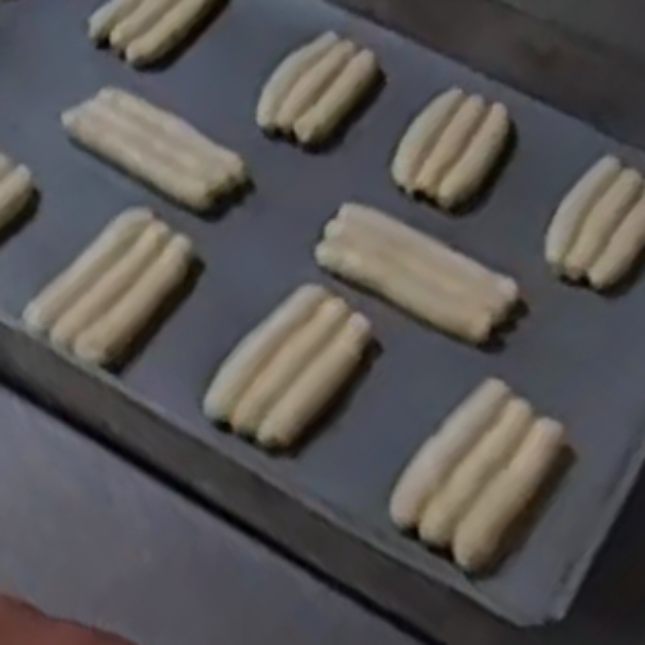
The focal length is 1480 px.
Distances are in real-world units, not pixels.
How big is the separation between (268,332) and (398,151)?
0.630 feet

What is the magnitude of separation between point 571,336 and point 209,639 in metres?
0.288

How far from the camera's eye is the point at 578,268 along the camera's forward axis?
0.898 metres

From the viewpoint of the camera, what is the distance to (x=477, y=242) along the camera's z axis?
34.89 inches

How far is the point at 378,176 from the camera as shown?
92.2cm

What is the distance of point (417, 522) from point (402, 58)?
1.222ft

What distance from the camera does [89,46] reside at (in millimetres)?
972

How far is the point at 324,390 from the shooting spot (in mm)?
791

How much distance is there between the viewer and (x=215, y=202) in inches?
34.85

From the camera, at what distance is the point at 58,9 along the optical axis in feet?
3.297

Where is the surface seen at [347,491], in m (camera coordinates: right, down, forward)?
(0.012, 0.086, 0.773)

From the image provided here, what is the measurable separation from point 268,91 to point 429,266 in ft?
0.592

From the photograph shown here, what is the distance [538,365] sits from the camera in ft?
2.760

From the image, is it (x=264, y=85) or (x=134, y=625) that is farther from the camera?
(x=264, y=85)

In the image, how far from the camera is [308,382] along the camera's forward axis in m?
0.791

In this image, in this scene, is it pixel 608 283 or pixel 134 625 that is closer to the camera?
pixel 134 625

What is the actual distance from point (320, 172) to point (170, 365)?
7.00 inches

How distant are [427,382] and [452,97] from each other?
0.216m

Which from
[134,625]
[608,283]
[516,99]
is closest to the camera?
[134,625]

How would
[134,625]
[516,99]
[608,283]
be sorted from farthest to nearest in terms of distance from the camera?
[516,99] → [608,283] → [134,625]

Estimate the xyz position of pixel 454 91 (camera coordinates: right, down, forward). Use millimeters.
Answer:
(84, -147, 945)

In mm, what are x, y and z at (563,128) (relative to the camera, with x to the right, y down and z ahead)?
(158, -128, 988)
